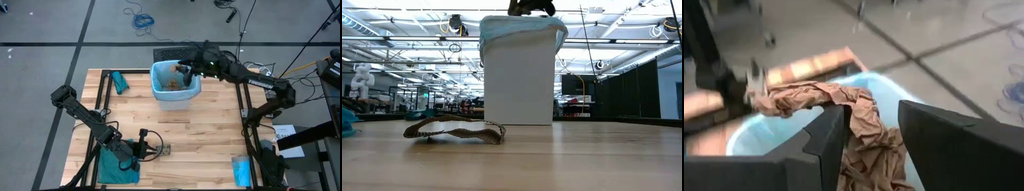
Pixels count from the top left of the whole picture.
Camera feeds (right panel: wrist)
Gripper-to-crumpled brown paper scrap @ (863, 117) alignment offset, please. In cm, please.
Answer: left by 0.4 and down by 0.3
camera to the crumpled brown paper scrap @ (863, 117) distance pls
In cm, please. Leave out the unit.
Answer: 10.7
